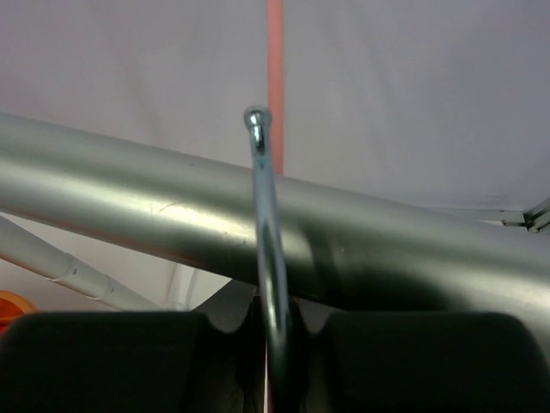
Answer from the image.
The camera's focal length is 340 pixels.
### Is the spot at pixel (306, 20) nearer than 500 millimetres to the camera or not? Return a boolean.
true

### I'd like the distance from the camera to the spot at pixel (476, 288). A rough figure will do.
89 millimetres

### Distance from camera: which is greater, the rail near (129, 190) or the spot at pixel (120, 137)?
the spot at pixel (120, 137)

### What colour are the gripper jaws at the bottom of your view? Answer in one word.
Black

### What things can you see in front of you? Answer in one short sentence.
I can see a thick silver pipe, a thin metal rod with a rounded tip, a thinner pale pipe, a pinkish strip, an orange object and black gripper jaws.

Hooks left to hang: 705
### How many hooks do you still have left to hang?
705 hooks

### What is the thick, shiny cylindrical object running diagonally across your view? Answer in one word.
Pipe

